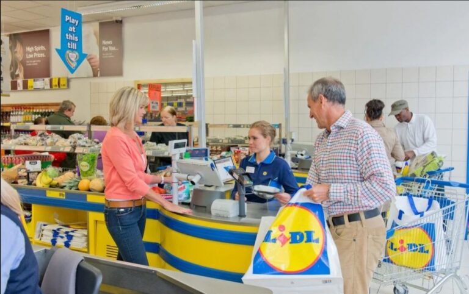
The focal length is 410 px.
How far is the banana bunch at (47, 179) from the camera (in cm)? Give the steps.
Opposite edges: (35, 181), (57, 181)
Real size ≈ 23.8 cm
Size in pixels = 57 - 35 = 22 px
Depth = focal length × real size / size in pixels = 410 × 23.8 / 22 = 443.5 cm
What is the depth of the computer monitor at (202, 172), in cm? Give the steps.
Opposite edges: (176, 170), (218, 175)
Real size ≈ 31.6 cm
Size in pixels = √((218 - 176)² + (175 - 170)²) = 42 px
Depth = focal length × real size / size in pixels = 410 × 31.6 / 42 = 308.5 cm
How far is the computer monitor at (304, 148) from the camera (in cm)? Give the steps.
Opposite edges: (291, 146), (313, 149)
Real size ≈ 37.1 cm
Size in pixels = √((313 - 291)² + (149 - 146)²) = 22 px
Depth = focal length × real size / size in pixels = 410 × 37.1 / 22 = 691.4 cm
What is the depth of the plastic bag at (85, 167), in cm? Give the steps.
Opposite edges: (87, 153), (87, 178)
Real size ≈ 26.5 cm
Size in pixels = 178 - 153 = 25 px
Depth = focal length × real size / size in pixels = 410 × 26.5 / 25 = 434.6 cm
